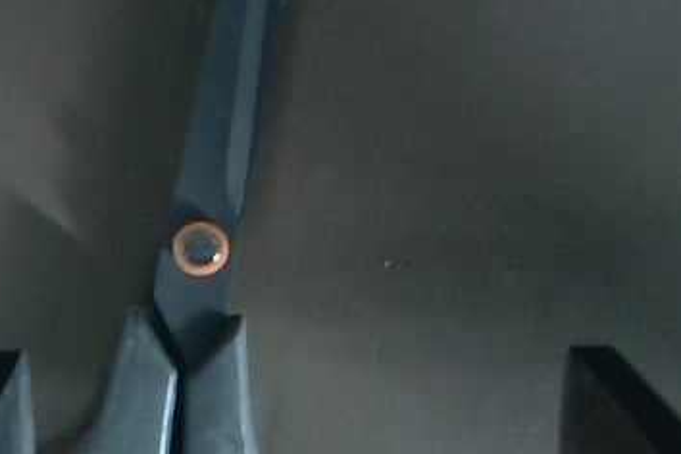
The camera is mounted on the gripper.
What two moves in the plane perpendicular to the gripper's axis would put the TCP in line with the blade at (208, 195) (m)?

left by 0.016 meters; up by 0.026 meters

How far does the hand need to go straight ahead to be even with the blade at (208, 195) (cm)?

approximately 1.7 centimeters

